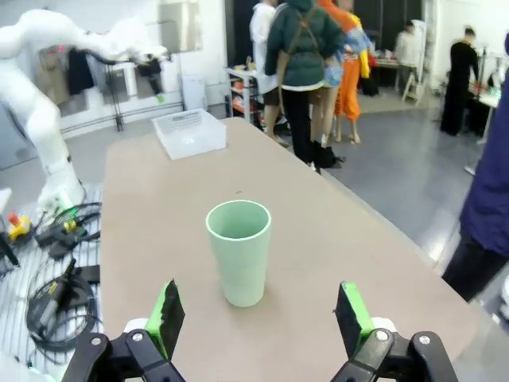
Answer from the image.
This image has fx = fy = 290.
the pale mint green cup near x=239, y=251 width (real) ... 75 mm
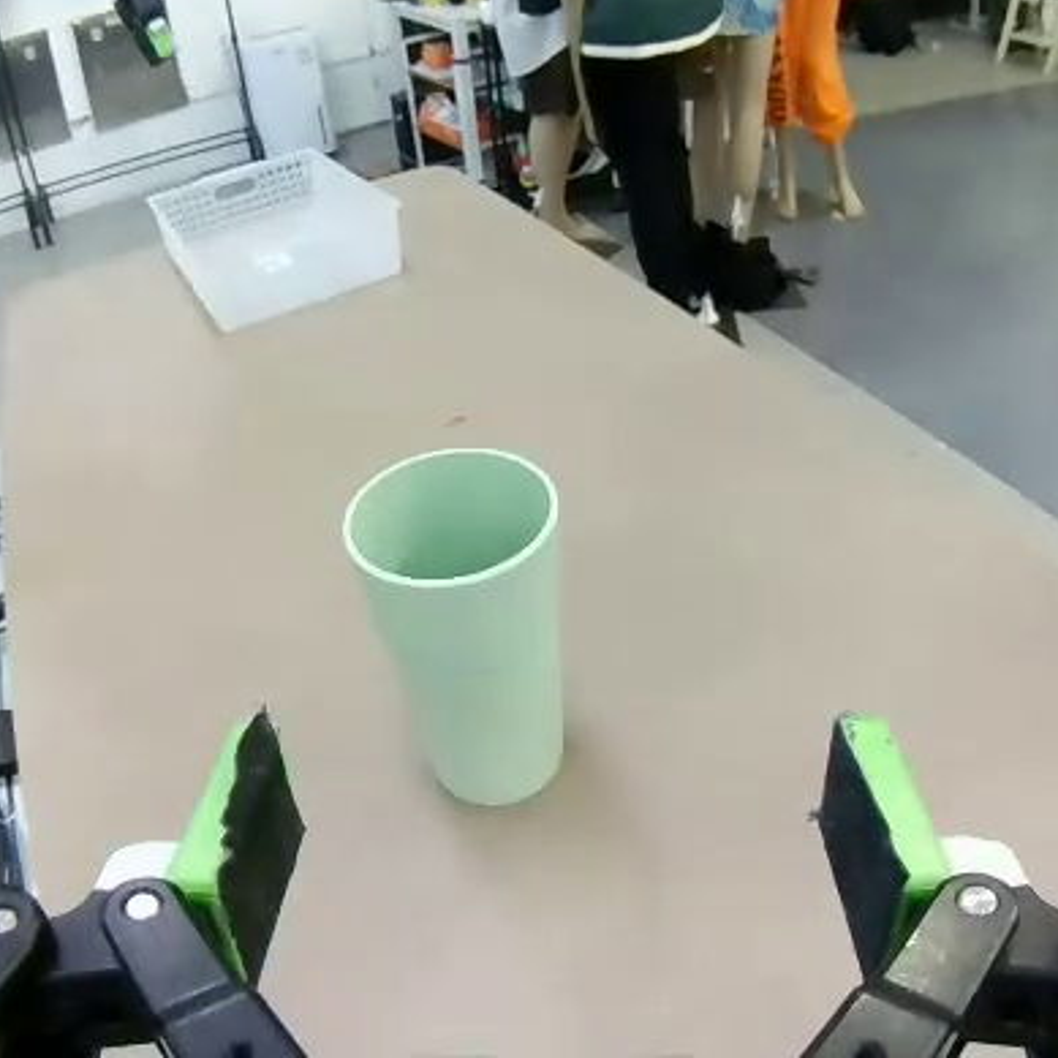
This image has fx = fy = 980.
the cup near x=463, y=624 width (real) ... 73 mm
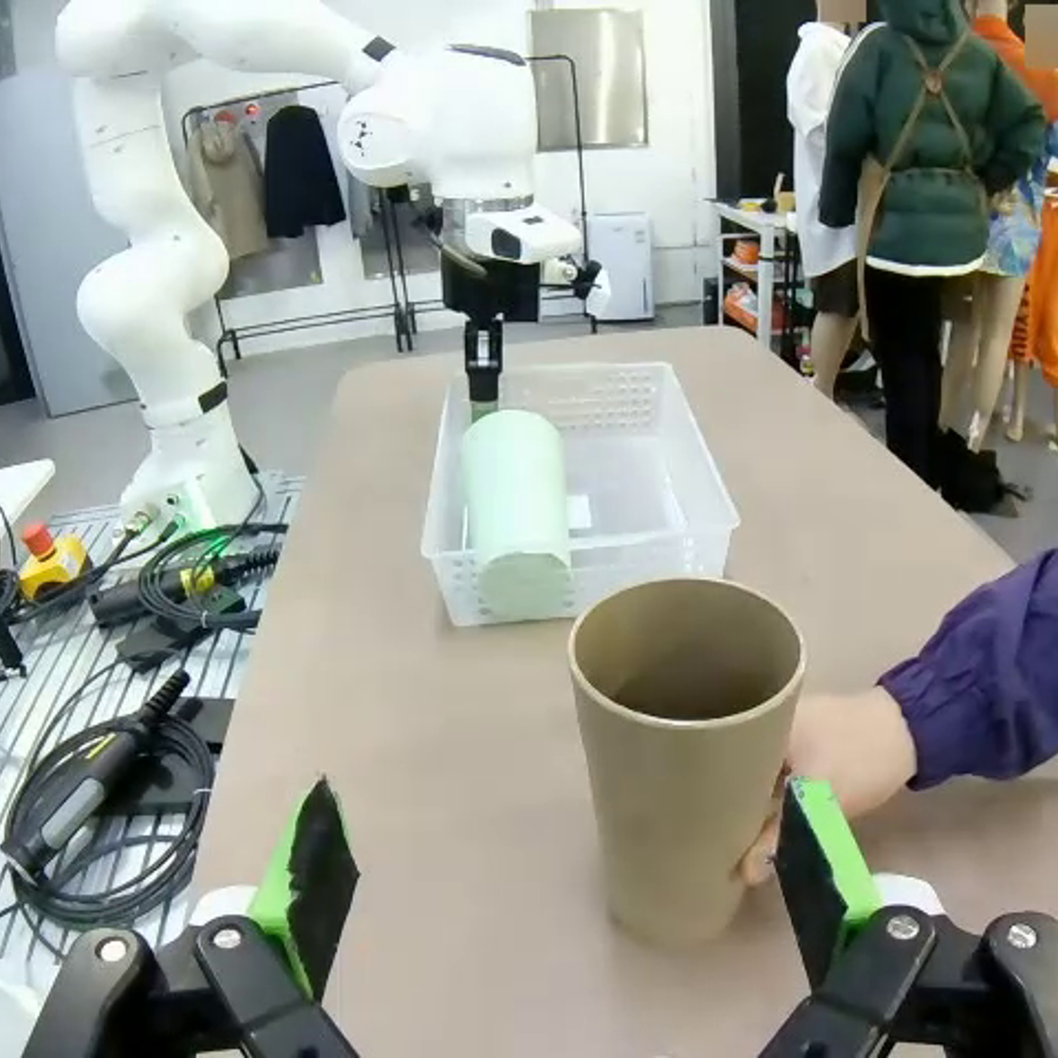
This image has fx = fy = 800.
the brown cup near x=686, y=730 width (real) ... 74 mm
